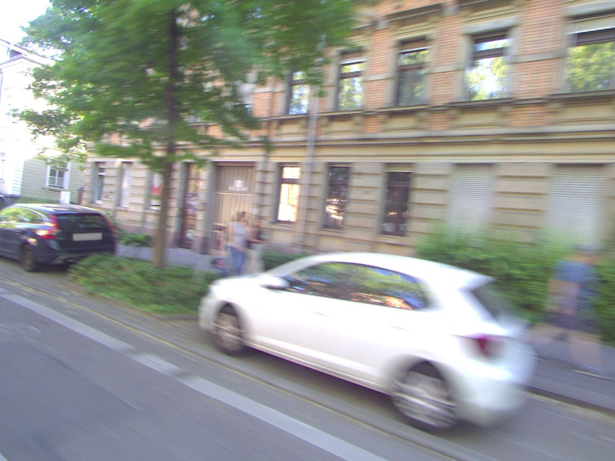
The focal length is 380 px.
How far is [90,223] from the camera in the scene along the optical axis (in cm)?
928

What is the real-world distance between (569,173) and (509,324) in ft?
22.9

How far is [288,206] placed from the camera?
13.2 meters

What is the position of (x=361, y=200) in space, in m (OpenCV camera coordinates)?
(1.63, -0.85, 11.34)

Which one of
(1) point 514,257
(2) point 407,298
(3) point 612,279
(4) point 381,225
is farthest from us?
(4) point 381,225

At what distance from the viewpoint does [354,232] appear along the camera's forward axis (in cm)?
1135

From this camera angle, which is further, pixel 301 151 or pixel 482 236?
pixel 301 151

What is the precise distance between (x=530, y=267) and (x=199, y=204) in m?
11.8

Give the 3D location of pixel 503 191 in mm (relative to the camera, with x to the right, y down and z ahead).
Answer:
(4829, -915, 9106)

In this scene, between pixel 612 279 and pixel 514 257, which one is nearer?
pixel 612 279

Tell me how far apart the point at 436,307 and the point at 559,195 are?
7278mm

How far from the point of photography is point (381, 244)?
11.0 m

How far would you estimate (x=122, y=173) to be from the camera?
1899 centimetres

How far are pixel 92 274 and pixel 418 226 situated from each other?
7.72 metres

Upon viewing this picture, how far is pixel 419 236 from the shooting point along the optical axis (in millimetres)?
10235

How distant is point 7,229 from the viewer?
9.35 metres

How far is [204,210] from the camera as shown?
1506cm

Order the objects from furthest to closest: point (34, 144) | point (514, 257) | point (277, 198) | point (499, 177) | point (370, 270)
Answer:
point (34, 144), point (277, 198), point (499, 177), point (514, 257), point (370, 270)

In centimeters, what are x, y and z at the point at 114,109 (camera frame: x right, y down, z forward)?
(-346, -210, 711)

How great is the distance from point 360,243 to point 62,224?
296 inches

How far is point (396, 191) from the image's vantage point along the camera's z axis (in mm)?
13409

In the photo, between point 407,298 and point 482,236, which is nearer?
point 407,298

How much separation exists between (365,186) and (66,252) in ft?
25.3
